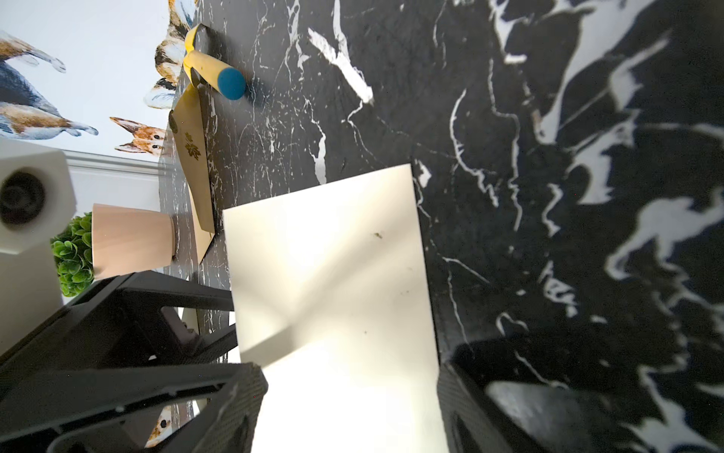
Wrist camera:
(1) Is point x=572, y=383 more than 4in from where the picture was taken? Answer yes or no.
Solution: No
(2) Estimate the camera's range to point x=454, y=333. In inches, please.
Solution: About 3.6in
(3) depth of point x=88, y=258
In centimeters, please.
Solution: About 44.4cm
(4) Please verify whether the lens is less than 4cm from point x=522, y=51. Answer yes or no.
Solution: No
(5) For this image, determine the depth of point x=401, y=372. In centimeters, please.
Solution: About 10.5cm
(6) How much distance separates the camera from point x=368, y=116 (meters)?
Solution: About 0.119m
